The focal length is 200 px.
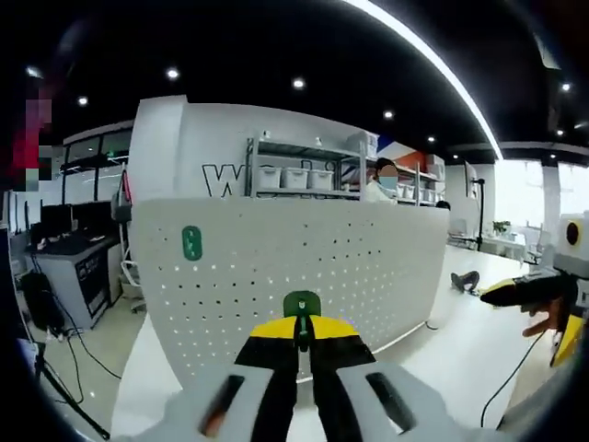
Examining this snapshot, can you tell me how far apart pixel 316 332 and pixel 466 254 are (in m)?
1.868

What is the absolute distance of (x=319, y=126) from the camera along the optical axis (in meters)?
2.916

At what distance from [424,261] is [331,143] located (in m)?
2.997

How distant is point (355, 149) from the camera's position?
9.158 ft

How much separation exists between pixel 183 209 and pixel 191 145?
2.611m

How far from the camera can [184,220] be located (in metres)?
0.212

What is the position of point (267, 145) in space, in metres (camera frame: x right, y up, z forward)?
(-0.393, 0.955, 2.185)

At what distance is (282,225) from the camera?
26.4 cm

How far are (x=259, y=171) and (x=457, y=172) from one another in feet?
17.772

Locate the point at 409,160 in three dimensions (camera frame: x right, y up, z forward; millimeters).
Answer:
(2592, 1524, 3880)

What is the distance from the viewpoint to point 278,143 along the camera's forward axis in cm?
209.9

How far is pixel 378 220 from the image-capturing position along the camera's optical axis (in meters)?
0.332

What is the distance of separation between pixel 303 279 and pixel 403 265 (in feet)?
0.799

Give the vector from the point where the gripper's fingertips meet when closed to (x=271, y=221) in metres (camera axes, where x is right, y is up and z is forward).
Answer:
(-0.036, 0.056, 0.132)

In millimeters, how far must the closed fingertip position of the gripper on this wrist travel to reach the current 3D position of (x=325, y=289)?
192

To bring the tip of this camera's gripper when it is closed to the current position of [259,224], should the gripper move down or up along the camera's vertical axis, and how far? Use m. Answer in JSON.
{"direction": "up", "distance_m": 0.052}

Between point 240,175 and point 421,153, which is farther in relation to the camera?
point 421,153

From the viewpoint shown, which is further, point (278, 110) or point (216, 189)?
point (278, 110)

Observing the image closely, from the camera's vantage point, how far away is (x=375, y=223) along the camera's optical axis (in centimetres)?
32.9

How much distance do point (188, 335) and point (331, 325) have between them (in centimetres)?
25.7

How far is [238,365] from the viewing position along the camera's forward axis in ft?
0.182

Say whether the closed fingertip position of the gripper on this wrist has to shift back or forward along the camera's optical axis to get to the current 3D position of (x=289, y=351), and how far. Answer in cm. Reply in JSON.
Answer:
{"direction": "back", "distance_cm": 5.6}

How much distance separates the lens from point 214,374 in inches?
1.86

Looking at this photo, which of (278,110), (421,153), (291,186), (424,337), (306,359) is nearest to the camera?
(306,359)

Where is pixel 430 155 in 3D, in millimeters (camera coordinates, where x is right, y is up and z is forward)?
(3547, 1911, 4181)

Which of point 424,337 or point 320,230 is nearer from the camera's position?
point 320,230

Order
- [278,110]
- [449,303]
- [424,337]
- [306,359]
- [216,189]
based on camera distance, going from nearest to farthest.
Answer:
[306,359] → [424,337] → [449,303] → [216,189] → [278,110]
